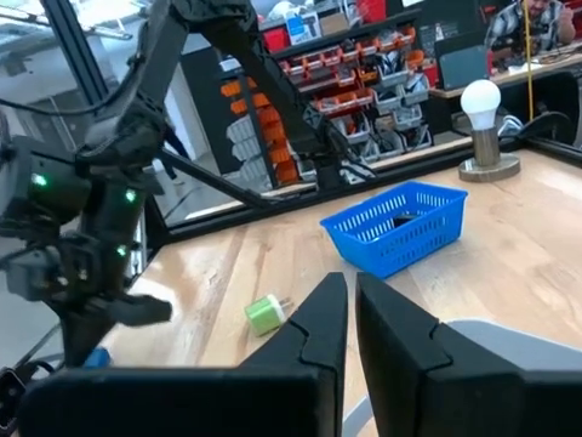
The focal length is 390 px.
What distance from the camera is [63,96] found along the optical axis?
4074 millimetres

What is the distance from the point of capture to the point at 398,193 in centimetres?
54.2

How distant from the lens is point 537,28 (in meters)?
2.260

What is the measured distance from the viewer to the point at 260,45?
23.51 inches

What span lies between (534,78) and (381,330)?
239.3 centimetres

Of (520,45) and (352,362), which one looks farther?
(520,45)

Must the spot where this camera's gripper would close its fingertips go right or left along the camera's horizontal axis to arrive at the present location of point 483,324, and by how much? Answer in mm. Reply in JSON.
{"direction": "right", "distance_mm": 94}

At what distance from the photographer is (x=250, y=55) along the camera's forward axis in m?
0.592

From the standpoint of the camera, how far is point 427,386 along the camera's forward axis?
0.179ft

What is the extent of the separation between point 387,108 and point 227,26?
5.783ft

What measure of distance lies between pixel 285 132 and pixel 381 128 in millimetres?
1640

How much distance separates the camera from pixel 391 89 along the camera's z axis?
7.049 ft

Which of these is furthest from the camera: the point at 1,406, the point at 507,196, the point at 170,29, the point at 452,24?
the point at 452,24

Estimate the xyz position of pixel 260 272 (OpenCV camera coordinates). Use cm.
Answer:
(-4.3, 7.6, 55.3)

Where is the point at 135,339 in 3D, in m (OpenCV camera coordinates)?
(-0.191, 0.149, 0.489)

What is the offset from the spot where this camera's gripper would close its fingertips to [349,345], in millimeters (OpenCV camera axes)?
(39, 98, 250)

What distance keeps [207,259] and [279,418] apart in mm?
644

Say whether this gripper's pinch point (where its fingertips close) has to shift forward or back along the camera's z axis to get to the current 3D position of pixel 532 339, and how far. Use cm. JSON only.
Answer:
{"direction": "forward", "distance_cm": 8.8}

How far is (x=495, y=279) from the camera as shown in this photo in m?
0.380

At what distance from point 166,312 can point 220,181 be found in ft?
1.292

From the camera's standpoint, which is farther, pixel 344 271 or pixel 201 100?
pixel 201 100

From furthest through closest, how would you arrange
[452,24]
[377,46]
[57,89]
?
[57,89], [452,24], [377,46]

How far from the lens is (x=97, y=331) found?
412 millimetres

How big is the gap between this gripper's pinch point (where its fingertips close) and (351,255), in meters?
0.373

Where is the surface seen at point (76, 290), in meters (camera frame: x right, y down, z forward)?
(-0.207, 0.070, 0.387)

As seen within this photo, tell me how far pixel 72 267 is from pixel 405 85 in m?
2.086
